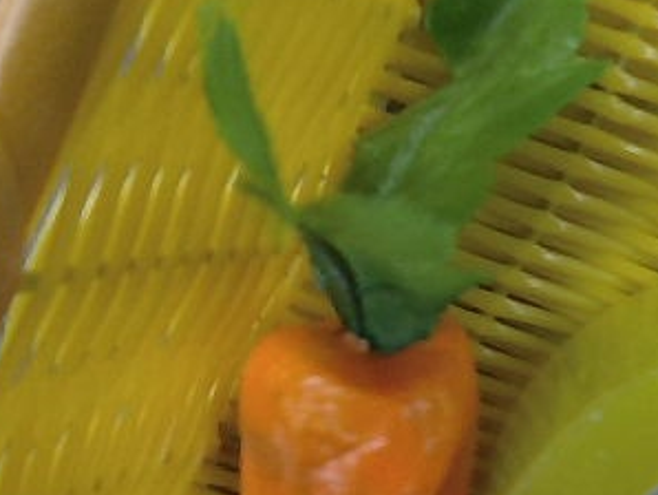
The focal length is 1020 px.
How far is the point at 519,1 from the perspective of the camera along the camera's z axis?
15.2 cm

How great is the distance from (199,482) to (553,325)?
70 millimetres

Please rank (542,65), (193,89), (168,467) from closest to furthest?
1. (193,89)
2. (542,65)
3. (168,467)

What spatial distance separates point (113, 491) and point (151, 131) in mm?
66

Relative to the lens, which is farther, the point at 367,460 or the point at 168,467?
the point at 168,467

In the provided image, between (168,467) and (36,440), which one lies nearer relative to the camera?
(36,440)

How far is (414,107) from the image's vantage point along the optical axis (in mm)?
156

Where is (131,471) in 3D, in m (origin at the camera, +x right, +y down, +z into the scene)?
(-0.031, 0.036, 0.166)

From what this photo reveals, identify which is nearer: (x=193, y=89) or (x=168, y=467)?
(x=193, y=89)

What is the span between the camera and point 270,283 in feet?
0.573

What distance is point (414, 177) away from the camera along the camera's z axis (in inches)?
6.00

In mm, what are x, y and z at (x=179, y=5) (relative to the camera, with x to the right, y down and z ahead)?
(-17, -27, 120)

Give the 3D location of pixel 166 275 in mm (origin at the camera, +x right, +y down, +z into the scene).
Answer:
(-23, 4, 146)

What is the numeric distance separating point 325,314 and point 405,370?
0.094 feet

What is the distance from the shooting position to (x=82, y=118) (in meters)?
0.117

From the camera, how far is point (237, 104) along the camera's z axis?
0.443 feet

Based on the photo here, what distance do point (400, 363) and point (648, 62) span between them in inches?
2.50

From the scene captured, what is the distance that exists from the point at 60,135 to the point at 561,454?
72 mm

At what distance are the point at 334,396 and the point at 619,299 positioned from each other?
0.182 ft

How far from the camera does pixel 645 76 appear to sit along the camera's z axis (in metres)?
0.163

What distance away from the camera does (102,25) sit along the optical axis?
0.112 metres

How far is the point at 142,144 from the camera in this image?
0.127 meters

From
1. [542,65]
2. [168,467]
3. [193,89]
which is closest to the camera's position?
[193,89]
